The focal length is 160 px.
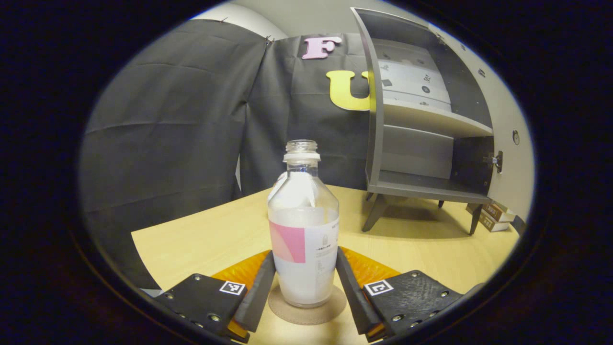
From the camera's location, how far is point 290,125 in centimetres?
85.6

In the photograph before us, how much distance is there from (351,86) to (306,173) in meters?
0.837

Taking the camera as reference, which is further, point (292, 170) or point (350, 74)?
point (350, 74)

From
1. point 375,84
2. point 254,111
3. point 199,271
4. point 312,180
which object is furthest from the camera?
point 254,111

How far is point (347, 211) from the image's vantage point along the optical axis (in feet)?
1.502

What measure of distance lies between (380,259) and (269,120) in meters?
0.937

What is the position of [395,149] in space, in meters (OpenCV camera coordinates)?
(0.305, -0.097, 0.452)

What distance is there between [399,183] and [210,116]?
3.023ft

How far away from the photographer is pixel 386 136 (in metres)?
0.449

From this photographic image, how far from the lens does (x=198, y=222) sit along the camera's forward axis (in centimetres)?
31.8

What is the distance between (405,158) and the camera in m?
0.447

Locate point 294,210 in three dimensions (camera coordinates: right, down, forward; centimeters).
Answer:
(-0.8, 2.7, 10.1)

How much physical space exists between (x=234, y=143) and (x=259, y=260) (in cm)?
91.2

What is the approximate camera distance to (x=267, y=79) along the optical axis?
2.707 feet

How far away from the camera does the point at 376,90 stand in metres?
0.239

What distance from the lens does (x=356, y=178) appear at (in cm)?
75.2

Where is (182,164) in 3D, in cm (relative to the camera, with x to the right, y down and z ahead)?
(-62.4, -5.9, 59.2)

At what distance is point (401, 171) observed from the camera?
0.463m

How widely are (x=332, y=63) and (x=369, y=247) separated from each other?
104.8cm

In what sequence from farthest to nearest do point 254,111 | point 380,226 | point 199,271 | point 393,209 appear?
1. point 254,111
2. point 393,209
3. point 380,226
4. point 199,271

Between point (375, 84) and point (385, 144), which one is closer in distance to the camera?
point (375, 84)

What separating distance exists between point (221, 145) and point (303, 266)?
890 mm

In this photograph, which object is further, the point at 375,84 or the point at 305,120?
the point at 305,120
